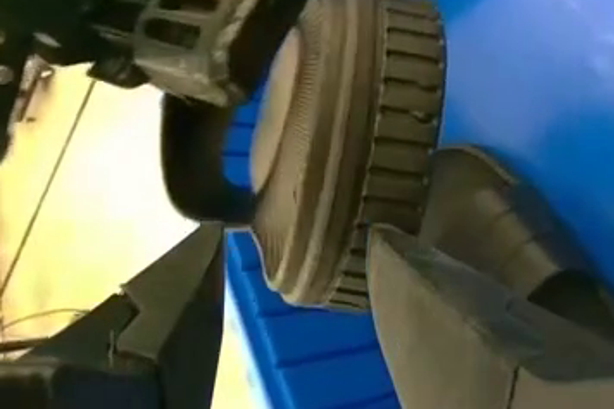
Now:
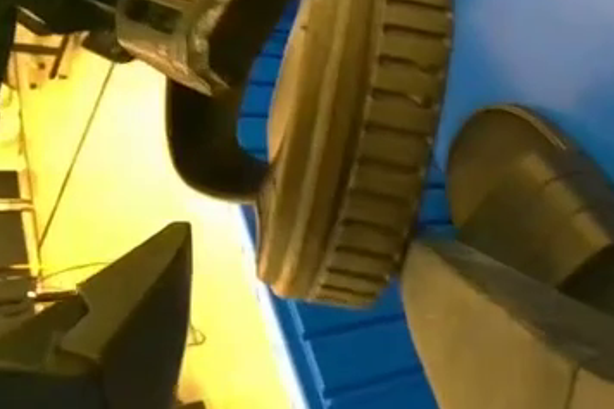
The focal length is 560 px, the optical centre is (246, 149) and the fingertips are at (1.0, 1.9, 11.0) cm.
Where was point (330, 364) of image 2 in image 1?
[302, 393]
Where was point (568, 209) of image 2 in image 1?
[520, 238]
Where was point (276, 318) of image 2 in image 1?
[249, 346]
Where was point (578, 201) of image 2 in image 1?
[529, 231]
